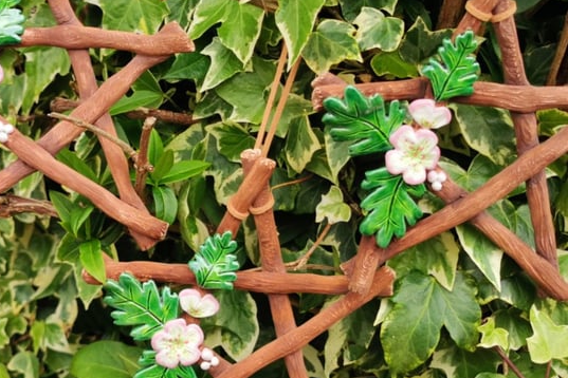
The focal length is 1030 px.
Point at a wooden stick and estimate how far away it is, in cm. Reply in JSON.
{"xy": [284, 303], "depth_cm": 51.0}
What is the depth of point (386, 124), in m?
0.469
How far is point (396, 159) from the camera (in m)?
0.470
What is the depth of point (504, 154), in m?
0.515
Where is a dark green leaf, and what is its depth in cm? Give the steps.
Position in the image: (363, 120)
Endpoints: (324, 107), (396, 129)
Size in pixels = √((396 - 324)² + (129 - 107)²) = 75 px
Actual size ≈ 3.4 cm
Distance = focal length × actual size / size in pixels = 1030 × 3.4 / 75 = 46.7 cm
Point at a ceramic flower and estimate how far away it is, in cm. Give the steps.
Position in the image: (413, 153)
Endpoints: (405, 182), (421, 128)
Size in pixels = √((421 - 405)² + (182 - 128)²) = 56 px
Actual size ≈ 2.6 cm
Distance = focal length × actual size / size in pixels = 1030 × 2.6 / 56 = 47.8 cm
